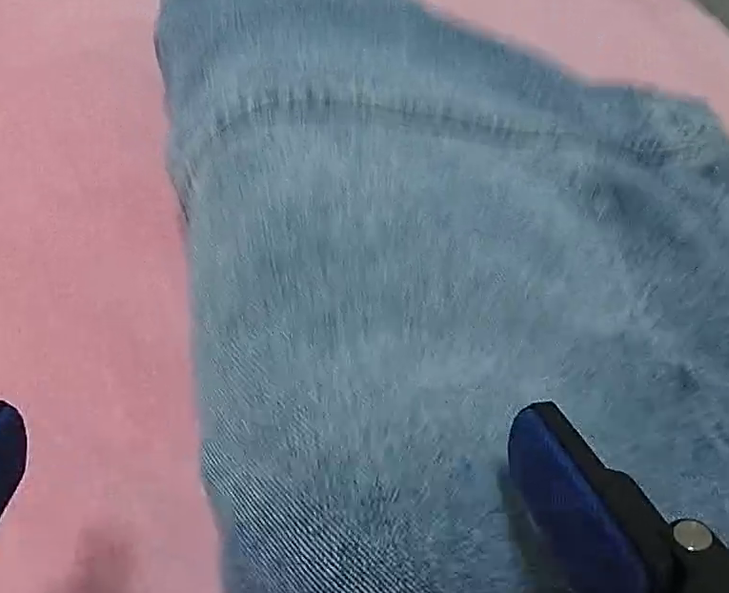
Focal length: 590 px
**Less than 11cm from the camera: is that where the spot at [500, 145] is? (Y/N)**
N.

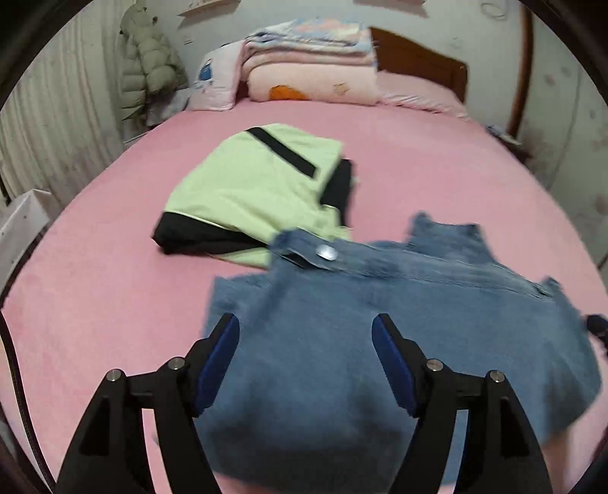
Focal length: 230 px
**Less than 37cm from the camera: is that where the spot at [488, 351] is? (Y/N)**
Y.

